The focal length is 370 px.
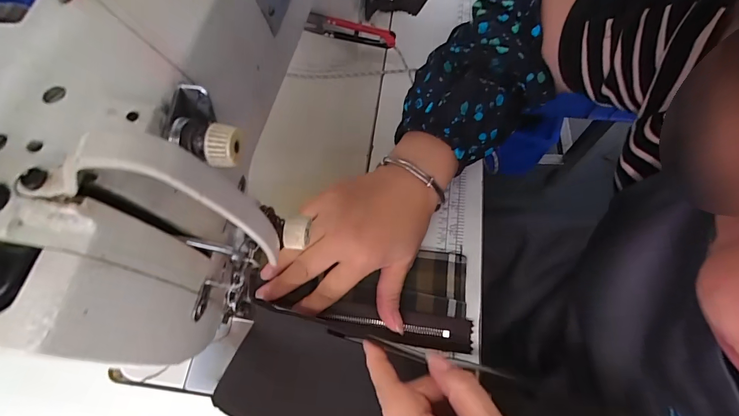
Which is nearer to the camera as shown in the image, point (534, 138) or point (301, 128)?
point (301, 128)

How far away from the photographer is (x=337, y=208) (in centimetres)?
28.9

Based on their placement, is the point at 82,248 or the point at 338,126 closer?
the point at 82,248

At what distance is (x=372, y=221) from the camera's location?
28.2cm

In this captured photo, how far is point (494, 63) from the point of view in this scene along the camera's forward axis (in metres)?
0.314

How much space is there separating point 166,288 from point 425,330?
0.705 feet

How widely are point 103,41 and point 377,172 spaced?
0.204 metres

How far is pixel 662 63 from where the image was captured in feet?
0.818

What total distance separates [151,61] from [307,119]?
0.294 meters

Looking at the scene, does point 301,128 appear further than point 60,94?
Yes

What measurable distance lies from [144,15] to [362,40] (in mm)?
253

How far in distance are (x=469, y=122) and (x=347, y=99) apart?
0.166 metres

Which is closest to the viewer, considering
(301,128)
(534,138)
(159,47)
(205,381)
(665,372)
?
(159,47)

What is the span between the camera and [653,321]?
258 millimetres

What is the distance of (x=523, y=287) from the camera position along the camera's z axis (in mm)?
460

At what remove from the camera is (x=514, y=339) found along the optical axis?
43.7cm

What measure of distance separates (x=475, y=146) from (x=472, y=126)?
0.055 feet

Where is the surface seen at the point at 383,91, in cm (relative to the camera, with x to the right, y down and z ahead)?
(1.6, -13.1, 41.7)

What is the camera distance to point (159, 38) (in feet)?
0.453

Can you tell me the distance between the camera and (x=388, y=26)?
1.574 ft

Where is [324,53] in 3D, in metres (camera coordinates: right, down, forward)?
(-0.047, -0.161, 0.387)

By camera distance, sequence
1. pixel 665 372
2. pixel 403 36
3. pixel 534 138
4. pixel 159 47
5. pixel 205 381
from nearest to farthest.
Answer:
pixel 159 47, pixel 665 372, pixel 205 381, pixel 403 36, pixel 534 138

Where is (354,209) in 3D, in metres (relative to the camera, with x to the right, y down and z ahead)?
(-0.011, 0.001, 0.284)
